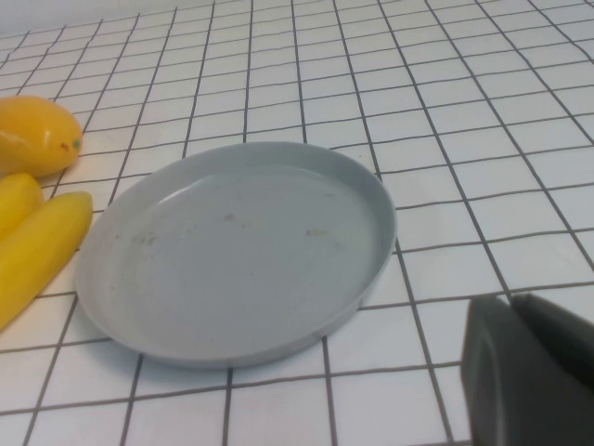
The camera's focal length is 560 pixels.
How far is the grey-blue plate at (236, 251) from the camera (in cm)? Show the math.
Actual size: about 18.8 cm
Edges: (79, 255), (391, 255)
Size in the image = 391 - 79 = 312 px
Distance = focal length * actual size / size in the image = 560 * 18.8 / 312 = 33.7 cm
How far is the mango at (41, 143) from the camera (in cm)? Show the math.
Actual size: about 6.2 cm
Edges: (41, 98), (41, 177)
Size in the image = 177 - 98 = 79 px
Distance = focal length * actual size / size in the image = 560 * 6.2 / 79 = 43.9 cm
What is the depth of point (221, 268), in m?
0.345
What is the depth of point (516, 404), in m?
0.075
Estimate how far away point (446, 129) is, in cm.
43.9
